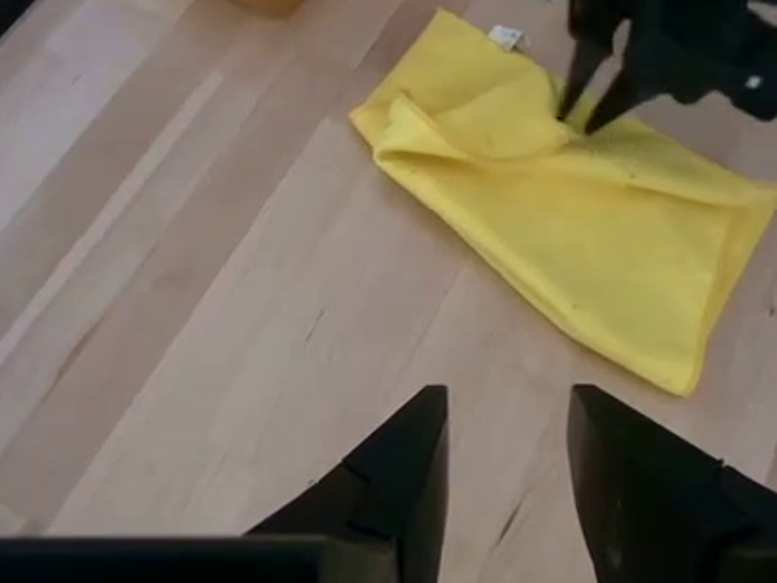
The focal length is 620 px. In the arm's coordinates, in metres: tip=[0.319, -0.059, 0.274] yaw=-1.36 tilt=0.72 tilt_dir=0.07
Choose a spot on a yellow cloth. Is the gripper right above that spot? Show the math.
Yellow cloth: pixel (609, 221)
Spot straight below the gripper: (410, 516)
Offset right in the picture ≈ 0.134 m
Offset up in the picture ≈ 0.194 m
Picture right, in the arm's axes = (cos(yaw), sin(yaw)) = (cos(-1.36), sin(-1.36)) = (0.209, -0.978)
Picture up, in the arm's axes = (-sin(yaw), cos(yaw)) = (0.978, 0.209)
Move = offset right × picture right + offset up × picture up = 0.134 × (0.209, -0.978) + 0.194 × (0.978, 0.209) = (0.218, -0.091) m
Target = tip + move = (0.319, -0.059) + (0.218, -0.091) = (0.537, -0.150) m
Length of the move = √(0.218² + (-0.091)²) = 0.236 m
Lined up (within 0.02 m)? 0.236 ≥ 0.02, so no
